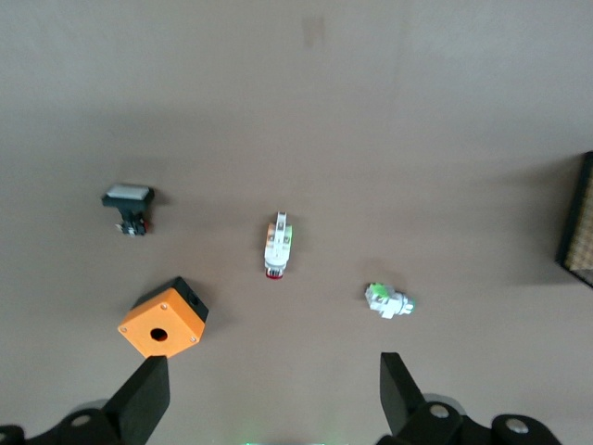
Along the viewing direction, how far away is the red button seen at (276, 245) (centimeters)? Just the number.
43.6
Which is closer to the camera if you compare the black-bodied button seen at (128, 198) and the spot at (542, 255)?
black-bodied button seen at (128, 198)
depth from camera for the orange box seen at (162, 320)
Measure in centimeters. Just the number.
43.8
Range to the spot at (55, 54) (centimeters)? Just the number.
37.7
